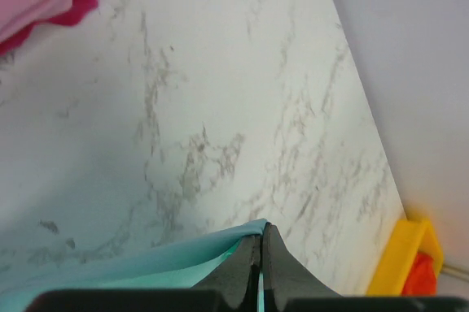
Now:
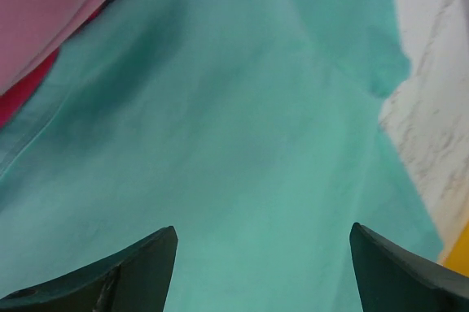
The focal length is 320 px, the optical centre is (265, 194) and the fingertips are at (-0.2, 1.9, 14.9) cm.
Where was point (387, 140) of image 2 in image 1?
[300, 165]
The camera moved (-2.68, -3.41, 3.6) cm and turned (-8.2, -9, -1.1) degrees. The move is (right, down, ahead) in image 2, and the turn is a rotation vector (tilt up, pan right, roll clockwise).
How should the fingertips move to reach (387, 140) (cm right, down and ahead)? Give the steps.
In image 1: (300, 165)
Lens distortion: small
Corrected for the turn = (300, 165) rotated by (8.2, 9, 1.1) degrees = (355, 117)
Parallax in x = 355 - 387 = -32 px
Pixels from centre = 355 - 265 = 90 px
Depth = (focal length · move right - pixels from centre · move ahead) / parallax = (320 · (-2.68) - 90 · 3.6) / (-32) = (-857.6 - 324) / (-32) = -1181.6 / (-32) = 36.9 cm
Right of the camera ≈ 14.3 cm
Down from the camera ≈ -6.3 cm
Offset = (right, down, depth) - fingertips = (14.3, -6.3, 36.9) - (-0.2, 1.9, 14.9) = (14.5, -8.2, 22.0) cm
Between the fingers? no
